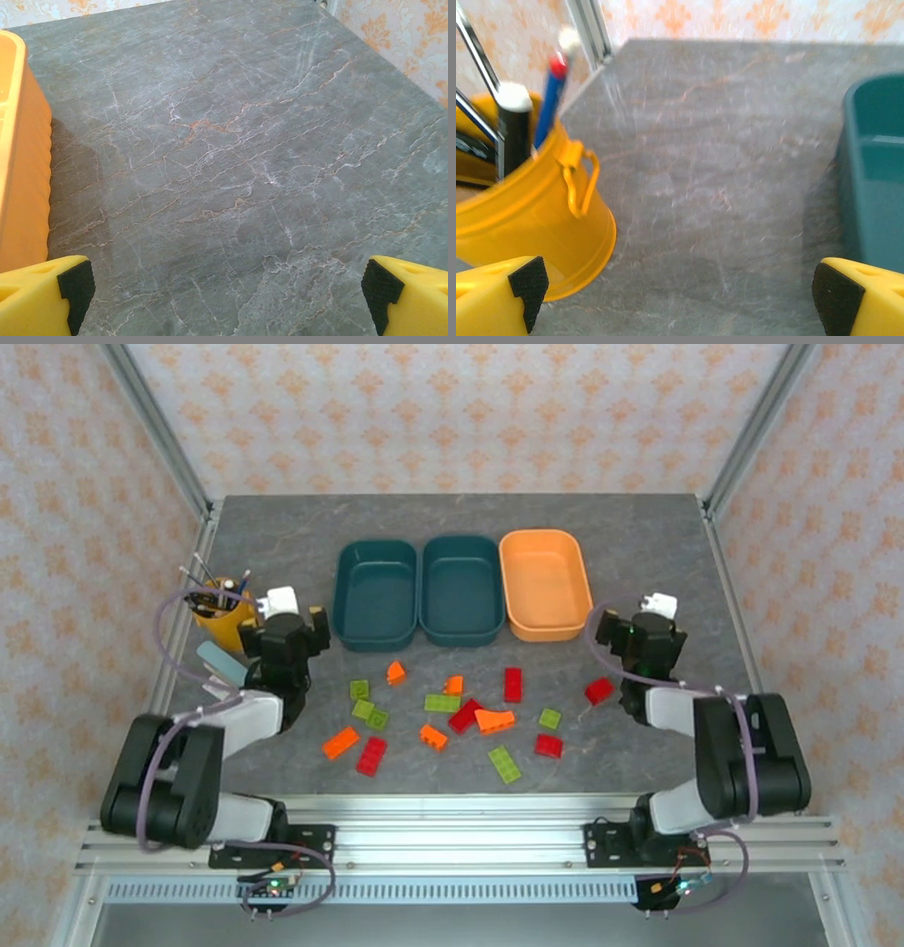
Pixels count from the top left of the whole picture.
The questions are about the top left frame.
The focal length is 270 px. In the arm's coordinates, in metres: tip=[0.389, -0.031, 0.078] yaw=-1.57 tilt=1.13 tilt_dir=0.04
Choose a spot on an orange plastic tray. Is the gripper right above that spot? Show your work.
Orange plastic tray: pixel (25, 161)
Going straight down, the gripper lands at: (236, 309)
Offset right in the image ≈ -0.116 m
Offset up in the image ≈ 0.067 m
Image right, in the arm's axes = (cos(yaw), sin(yaw)) = (cos(-1.57), sin(-1.57)) = (0.001, -1.000)
Image up, in the arm's axes = (-sin(yaw), cos(yaw)) = (1.000, 0.001)
Move = offset right × image right + offset up × image up = -0.116 × (0.001, -1.000) + 0.067 × (1.000, 0.001) = (0.067, 0.116) m
New position = tip + move = (0.389, -0.031) + (0.067, 0.116) = (0.456, 0.085) m
Distance to move = √(0.067² + 0.116²) = 0.134 m
Lined up (within 0.02 m)? 0.134 ≥ 0.02, so no
